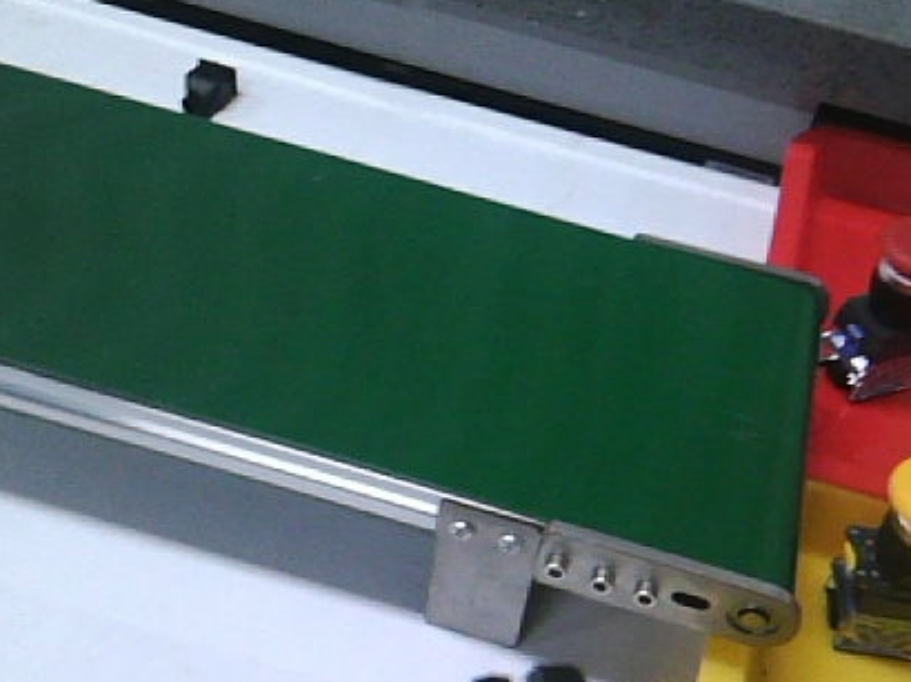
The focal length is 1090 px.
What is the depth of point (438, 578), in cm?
36.1
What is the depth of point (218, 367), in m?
0.35
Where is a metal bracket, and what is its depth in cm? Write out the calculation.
Location: (485, 549)
Edge pixels: (433, 561), (531, 584)
Size in the image = sqrt((531 - 433)^2 + (584 - 561)^2) = 101 px
Physical size: about 3.3 cm
Distance = focal length * physical size / size in the image = 1090 * 3.3 / 101 = 35.6 cm
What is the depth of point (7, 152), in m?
0.41
